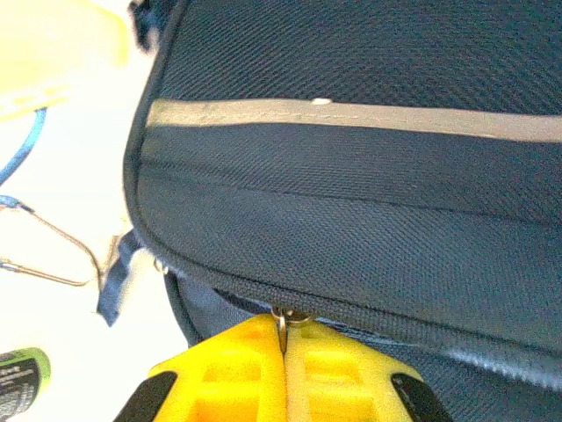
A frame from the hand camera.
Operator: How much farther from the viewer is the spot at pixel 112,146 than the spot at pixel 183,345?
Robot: 4.9 centimetres, approximately.
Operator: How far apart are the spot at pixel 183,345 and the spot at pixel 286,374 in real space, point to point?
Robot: Somewhere around 20.9 centimetres.
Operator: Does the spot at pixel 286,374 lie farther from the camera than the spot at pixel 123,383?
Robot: No
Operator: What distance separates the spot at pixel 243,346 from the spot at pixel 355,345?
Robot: About 2.4 centimetres, straight-line.
